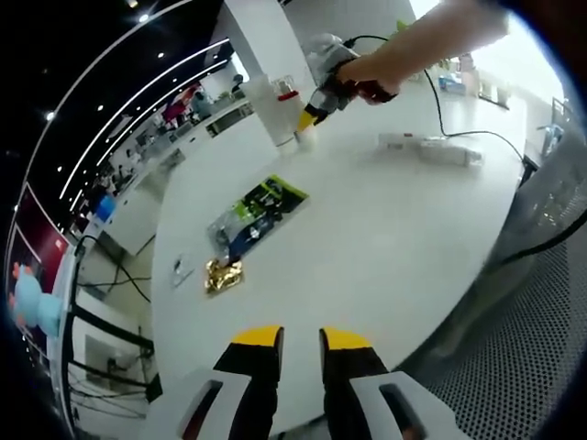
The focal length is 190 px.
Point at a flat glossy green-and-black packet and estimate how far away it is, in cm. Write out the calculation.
Position in the image: (254, 213)
Opposite edges: (215, 251), (288, 184)
Size in pixels = sqrt((288 - 215)^2 + (251 - 184)^2) = 99 px
Real size: about 15.9 cm
Depth = focal length * real size / size in pixels = 190 * 15.9 / 99 = 30.5 cm
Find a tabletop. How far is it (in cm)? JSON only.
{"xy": [385, 238], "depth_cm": 19.7}
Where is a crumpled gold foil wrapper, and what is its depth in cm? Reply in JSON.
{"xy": [221, 274], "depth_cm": 24.4}
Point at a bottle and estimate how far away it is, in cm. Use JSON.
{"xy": [290, 107], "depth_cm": 30.9}
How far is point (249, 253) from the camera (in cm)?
25.4
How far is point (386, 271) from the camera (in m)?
0.176
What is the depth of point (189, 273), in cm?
27.4
